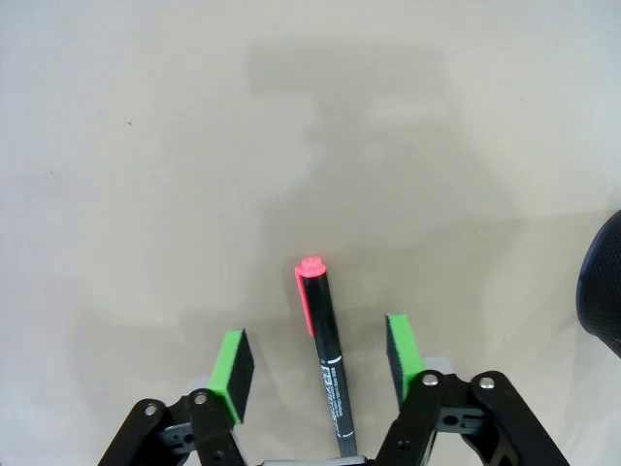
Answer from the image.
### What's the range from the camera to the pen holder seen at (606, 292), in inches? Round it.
5

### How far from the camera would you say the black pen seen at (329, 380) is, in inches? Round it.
6

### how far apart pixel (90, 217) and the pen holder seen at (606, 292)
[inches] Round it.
10

